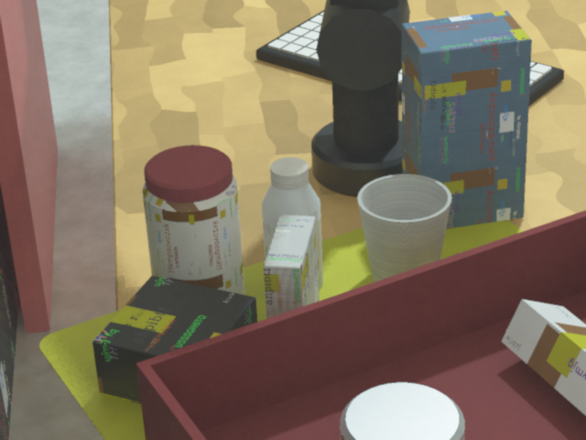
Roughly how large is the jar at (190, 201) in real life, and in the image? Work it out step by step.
True size ≈ 10.9 cm
Endpoints: (186, 146), (196, 284)
Apparent size = √((196 − 186)² + (284 − 146)²) = 138 px
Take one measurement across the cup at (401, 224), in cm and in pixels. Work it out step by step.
True size ≈ 6.9 cm
Endpoints: (363, 232), (448, 215)
Apparent size = √((448 − 363)² + (232 − 215)²) = 87 px
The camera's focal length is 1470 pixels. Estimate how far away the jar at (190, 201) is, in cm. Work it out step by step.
Depth = focal length × true size / apparent size = 1470 × 10.9 / 138 = 116.1 cm
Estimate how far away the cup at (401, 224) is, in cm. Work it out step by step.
Depth = focal length × true size / apparent size = 1470 × 6.9 / 87 = 116.6 cm
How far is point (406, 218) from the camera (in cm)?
122.0
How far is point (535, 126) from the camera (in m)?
1.432
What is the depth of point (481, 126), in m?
1.231
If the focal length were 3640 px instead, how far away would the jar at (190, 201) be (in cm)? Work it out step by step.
Depth = focal length × true size / apparent size = 3640 × 10.9 / 138 = 287.5 cm
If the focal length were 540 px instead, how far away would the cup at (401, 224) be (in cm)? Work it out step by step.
Depth = focal length × true size / apparent size = 540 × 6.9 / 87 = 42.8 cm
